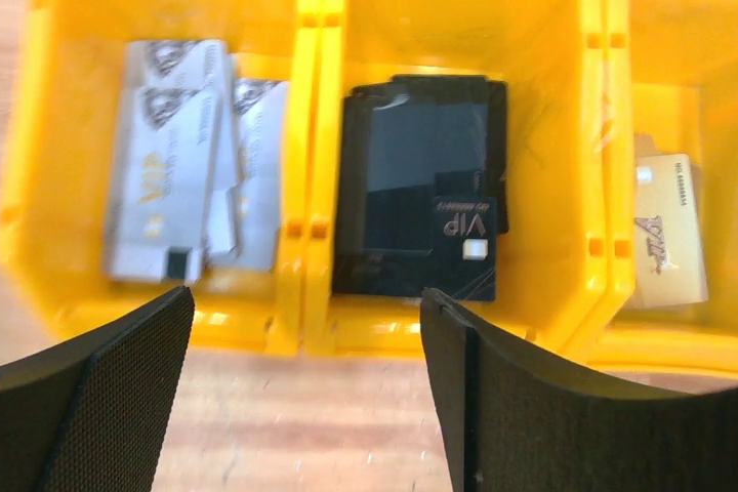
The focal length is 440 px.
- Does 6 centimeters of forward motion overshoot the cards located at (165, 174), in terms of where the gripper's fingertips end up?
- no
- Does a forward translation of 8.5 centimeters leave the gripper's fingertips short of the point level with the bins located at (302, 133)?
- no
- Going from the tan card located at (667, 246) to the cards located at (165, 174), what are the camera-frame left/right, up/down and forward/back distances? (in centimeters)
- left by 28.0 centimeters; up by 3.8 centimeters; back by 1.5 centimeters
- Is the cards located at (165, 174) on the right-hand or left-hand side of the bins located at (302, 133) in this picture?
- left
- In this photo, which way must the tan card located at (667, 246) travel vertically to reach the bins located at (302, 133): up or down?
- up
